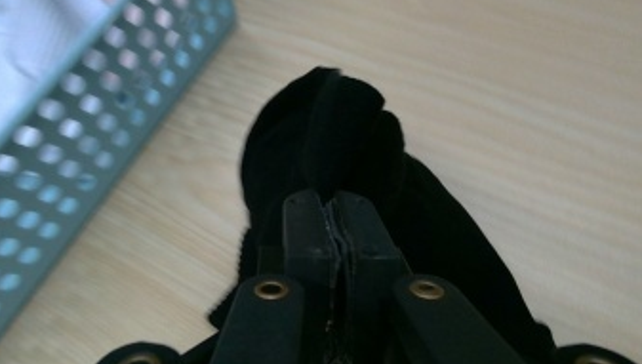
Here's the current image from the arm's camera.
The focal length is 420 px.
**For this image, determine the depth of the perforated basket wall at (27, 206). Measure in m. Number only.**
0.178

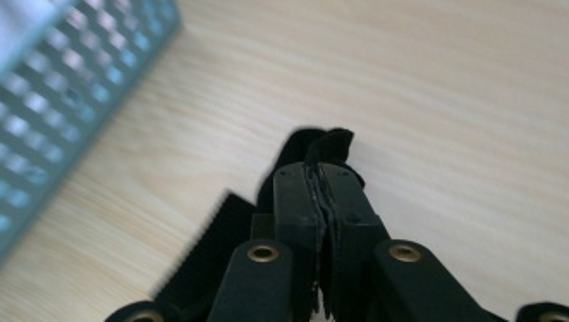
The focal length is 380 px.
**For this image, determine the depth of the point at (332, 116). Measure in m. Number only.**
0.240

